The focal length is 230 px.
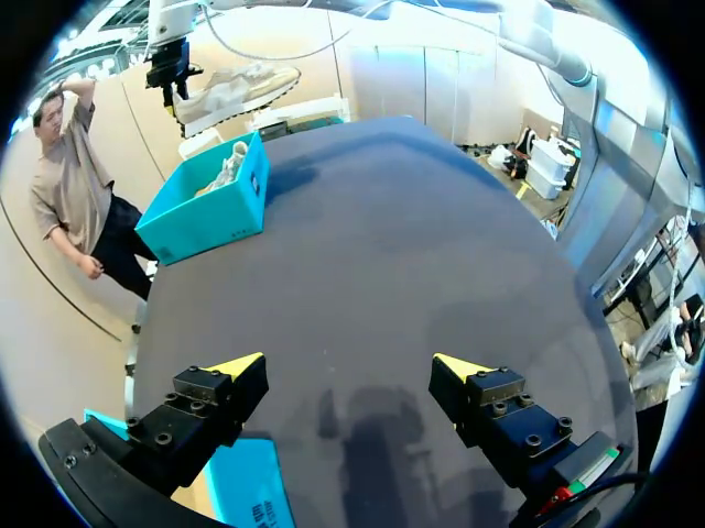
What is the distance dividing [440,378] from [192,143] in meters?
2.58

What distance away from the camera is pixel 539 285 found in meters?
0.33

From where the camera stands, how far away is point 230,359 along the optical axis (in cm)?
31.5

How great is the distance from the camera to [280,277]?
40.4 cm

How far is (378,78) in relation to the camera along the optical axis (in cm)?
162.1

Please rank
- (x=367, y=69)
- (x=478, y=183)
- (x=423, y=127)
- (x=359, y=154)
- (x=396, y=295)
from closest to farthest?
(x=396, y=295), (x=478, y=183), (x=359, y=154), (x=423, y=127), (x=367, y=69)

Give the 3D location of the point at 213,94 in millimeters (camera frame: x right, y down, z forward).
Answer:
(-274, -352, 304)

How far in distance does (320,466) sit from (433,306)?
0.926 ft

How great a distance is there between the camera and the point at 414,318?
0.33 metres

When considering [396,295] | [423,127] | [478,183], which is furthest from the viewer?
[423,127]

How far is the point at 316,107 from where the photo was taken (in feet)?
4.86

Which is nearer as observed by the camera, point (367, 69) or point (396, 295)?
point (396, 295)

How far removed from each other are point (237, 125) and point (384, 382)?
267.2 centimetres

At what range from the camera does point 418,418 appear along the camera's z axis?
0.24 m

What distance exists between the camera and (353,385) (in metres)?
0.28

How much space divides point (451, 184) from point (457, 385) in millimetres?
574

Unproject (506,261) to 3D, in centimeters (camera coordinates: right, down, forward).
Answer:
(29.4, -1.6, 36.9)

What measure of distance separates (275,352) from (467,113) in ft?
8.74

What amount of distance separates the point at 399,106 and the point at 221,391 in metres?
2.47

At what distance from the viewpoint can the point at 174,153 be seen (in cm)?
166.3

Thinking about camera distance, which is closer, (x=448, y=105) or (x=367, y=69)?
(x=367, y=69)

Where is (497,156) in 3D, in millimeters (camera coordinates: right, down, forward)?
(1579, -1215, 1920)

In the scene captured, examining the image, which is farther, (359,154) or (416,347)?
(359,154)
